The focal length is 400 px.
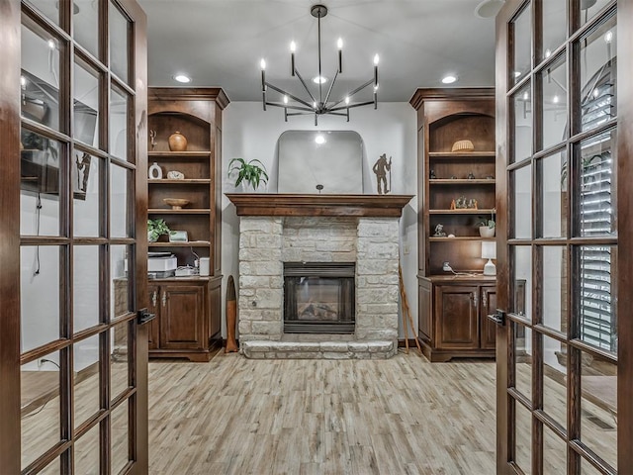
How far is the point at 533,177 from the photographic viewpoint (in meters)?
1.48

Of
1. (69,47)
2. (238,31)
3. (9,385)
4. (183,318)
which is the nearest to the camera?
(9,385)

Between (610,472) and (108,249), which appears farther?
(108,249)

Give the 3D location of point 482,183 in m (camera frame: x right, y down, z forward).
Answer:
(1.88, -0.61, 4.51)

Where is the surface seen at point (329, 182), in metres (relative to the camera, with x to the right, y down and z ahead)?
(0.16, -0.64, 4.62)

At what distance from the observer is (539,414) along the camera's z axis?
4.62ft

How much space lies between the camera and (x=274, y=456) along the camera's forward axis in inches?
89.8

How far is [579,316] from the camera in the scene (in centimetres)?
121

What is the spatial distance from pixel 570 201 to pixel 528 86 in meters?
0.55

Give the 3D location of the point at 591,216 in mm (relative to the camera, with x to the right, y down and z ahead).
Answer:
(807, -62, 1164)

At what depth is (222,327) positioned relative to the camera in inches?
186

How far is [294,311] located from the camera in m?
4.64

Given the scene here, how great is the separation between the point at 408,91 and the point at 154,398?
3919 millimetres

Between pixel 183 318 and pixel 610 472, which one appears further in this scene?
pixel 183 318

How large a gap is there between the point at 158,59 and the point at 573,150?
3.54 metres

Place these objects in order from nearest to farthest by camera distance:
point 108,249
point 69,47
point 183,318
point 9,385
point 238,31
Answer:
point 9,385 < point 69,47 < point 108,249 < point 238,31 < point 183,318

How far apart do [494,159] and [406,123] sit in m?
1.09

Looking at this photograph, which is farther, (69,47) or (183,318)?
(183,318)

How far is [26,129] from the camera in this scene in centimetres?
106

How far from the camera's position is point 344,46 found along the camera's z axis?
3355 mm

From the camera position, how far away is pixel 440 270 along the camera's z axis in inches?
183

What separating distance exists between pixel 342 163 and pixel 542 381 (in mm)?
3561

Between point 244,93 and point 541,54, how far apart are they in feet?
11.6
